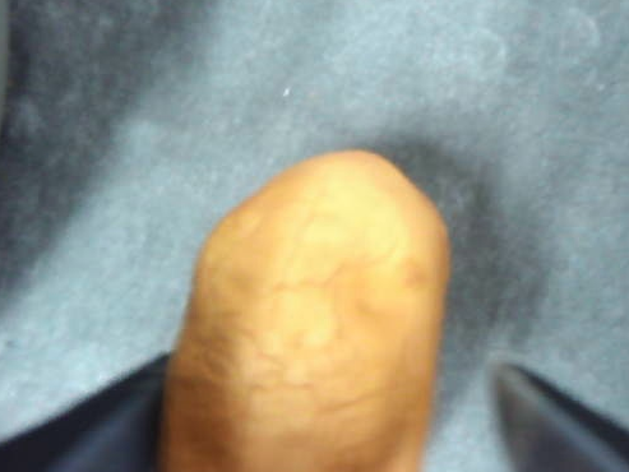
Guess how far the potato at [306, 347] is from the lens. 10.1 cm.
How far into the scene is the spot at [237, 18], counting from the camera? 16.5 cm.
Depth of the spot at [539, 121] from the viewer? 15.0 cm.
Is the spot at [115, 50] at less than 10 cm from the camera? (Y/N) N.
